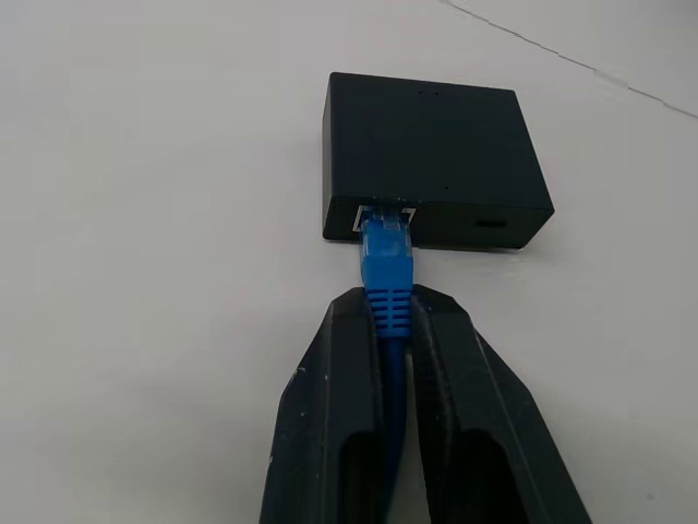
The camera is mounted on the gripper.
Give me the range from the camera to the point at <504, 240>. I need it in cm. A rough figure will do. Estimated at 11cm.
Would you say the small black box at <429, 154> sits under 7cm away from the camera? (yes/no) No.
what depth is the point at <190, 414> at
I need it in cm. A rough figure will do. Roughly 8cm from the viewpoint.
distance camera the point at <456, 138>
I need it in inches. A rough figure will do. Approximately 4in.
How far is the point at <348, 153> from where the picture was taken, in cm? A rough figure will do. 10cm from the camera.
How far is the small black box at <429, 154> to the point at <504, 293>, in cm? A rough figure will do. Straight line: 4cm.
